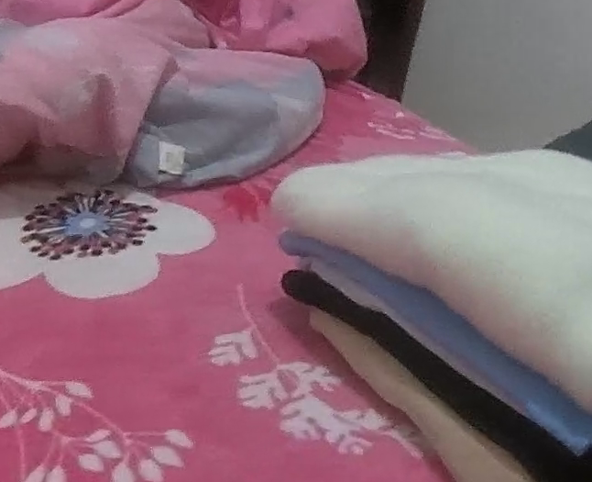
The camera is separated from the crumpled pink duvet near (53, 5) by 0.760 m.
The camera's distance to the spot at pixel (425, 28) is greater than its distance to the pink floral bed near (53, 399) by 1.746 m.
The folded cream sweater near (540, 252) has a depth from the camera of 0.333 m.
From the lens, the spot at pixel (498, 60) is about 1.878 m away.
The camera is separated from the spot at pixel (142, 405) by 0.412 m.
